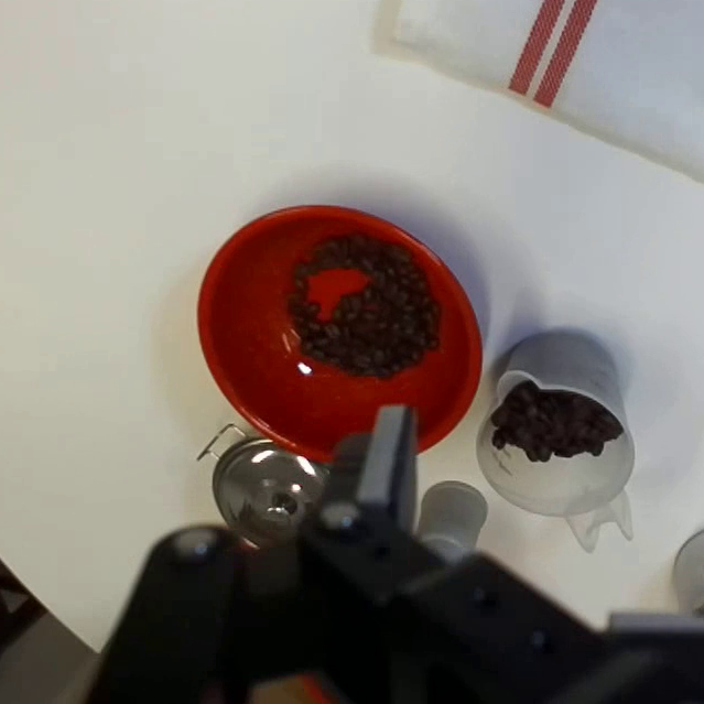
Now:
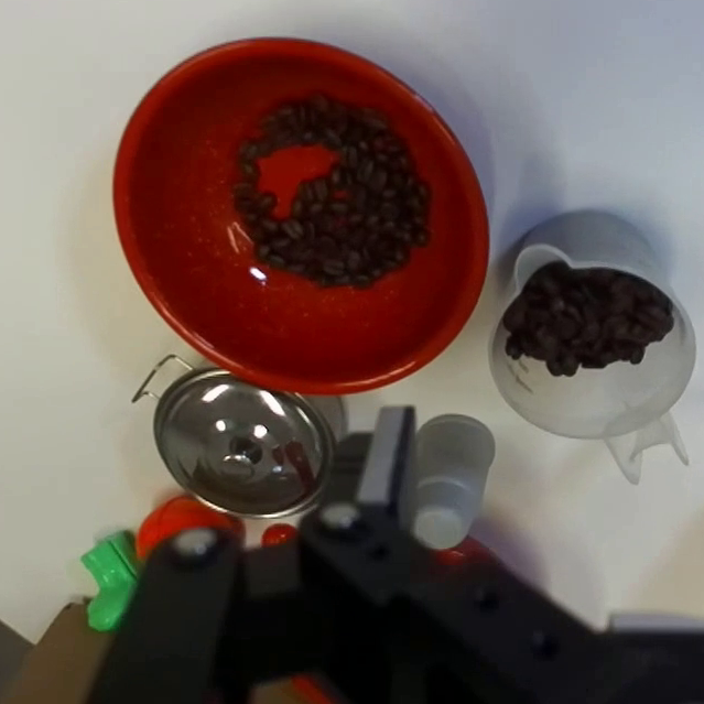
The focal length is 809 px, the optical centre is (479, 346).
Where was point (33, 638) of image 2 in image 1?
[96, 647]
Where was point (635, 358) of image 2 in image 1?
[595, 451]
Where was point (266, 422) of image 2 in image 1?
[301, 482]
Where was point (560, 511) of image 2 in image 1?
[540, 566]
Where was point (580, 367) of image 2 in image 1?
[552, 455]
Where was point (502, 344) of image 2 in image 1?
[490, 436]
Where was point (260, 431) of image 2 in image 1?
[296, 488]
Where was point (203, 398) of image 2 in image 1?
[252, 459]
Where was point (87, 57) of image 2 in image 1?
[183, 195]
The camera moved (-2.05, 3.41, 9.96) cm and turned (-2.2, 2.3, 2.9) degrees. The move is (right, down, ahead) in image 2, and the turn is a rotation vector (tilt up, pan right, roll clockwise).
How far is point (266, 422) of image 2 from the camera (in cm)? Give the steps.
In image 1: (301, 482)
Lens distortion: small
Corrected for the turn = (301, 482) rotated by (2.2, -2.3, -2.9) degrees = (274, 461)
Shift in y = 461 − 422 = 39 px
Pixels from centre = 461 − 346 = 115 px
Depth = (focal length × move down − pixels from centre × move ahead) ÷ shift = (809 × 3.41 − 115 × 9.96) ÷ 39 = (2758.69 − 1145.4) ÷ 39 = 1613.29 ÷ 39 = 41.4 cm
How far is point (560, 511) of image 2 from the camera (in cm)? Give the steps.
In image 1: (540, 566)
Lens distortion: small
Corrected for the turn = (540, 566) rotated by (2.2, -2.3, -2.9) degrees = (517, 530)
Shift in x = 517 − 560 = -43 px
Pixels from centre = 517 − 479 = 38 px
Depth = (focal length × move right − pixels from centre × move ahead) ÷ shift = (809 × (-2.05) − 38 × 9.96) ÷ (-43) = (-1658.45 − 378.48) ÷ (-43) = -2036.93 ÷ (-43) = 47.4 cm
